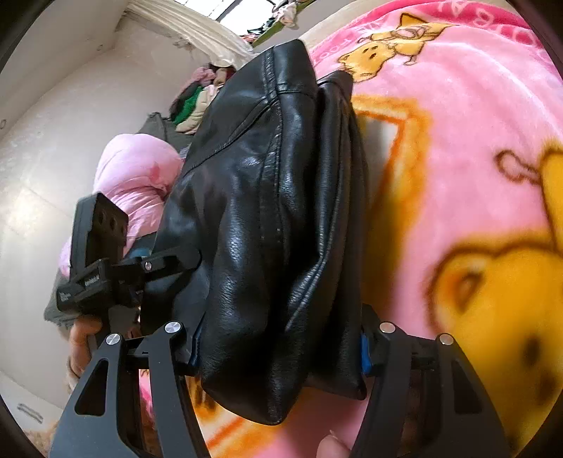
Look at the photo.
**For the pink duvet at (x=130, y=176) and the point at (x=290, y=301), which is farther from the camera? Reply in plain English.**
The more distant is the pink duvet at (x=130, y=176).

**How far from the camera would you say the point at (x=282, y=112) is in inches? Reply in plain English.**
4.3 inches, roughly.

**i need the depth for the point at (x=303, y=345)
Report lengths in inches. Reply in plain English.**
3.0 inches or so.

